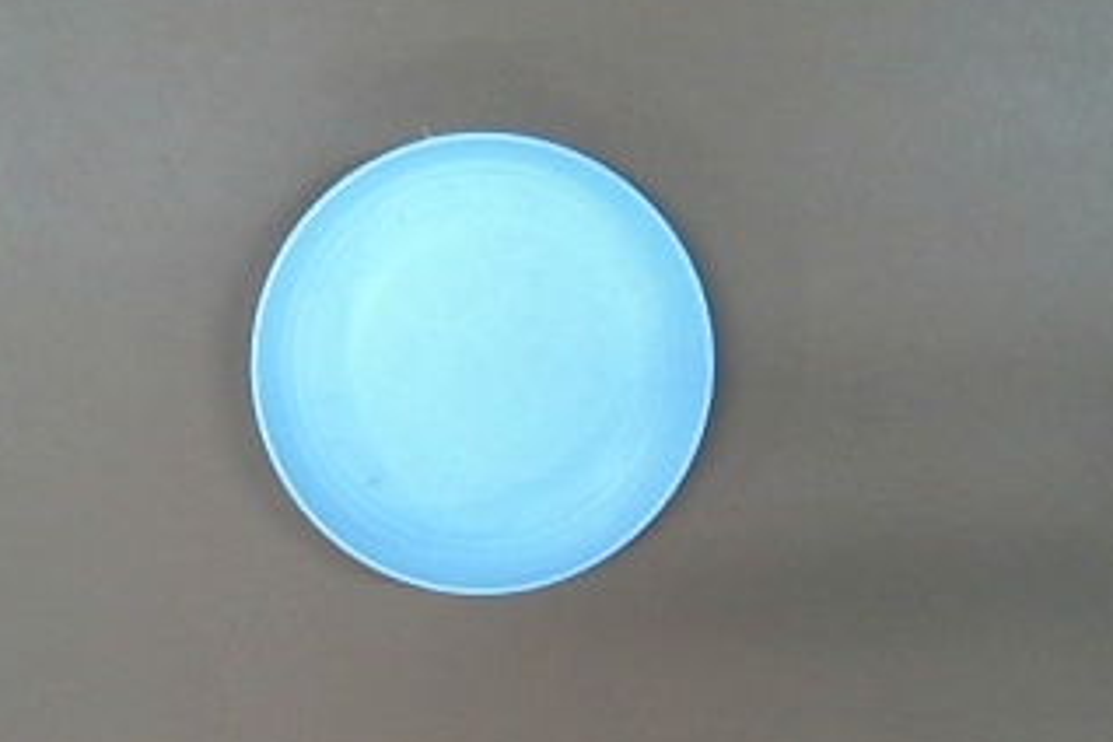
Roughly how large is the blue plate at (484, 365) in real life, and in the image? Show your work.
True span: about 20.0 cm
Opposite edges: (250, 365), (715, 365)
Span in the image = 715 - 250 = 465 px
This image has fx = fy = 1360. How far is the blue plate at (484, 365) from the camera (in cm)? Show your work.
Distance from the camera = focal length * true span / span in the image = 1360 * 20.0 / 465 = 58.5 cm
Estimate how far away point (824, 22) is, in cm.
57.8
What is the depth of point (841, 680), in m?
0.635
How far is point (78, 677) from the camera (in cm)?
64.3
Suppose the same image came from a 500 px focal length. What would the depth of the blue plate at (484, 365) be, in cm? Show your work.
Distance from the camera = focal length * true span / span in the image = 500 * 20.0 / 465 = 21.5 cm
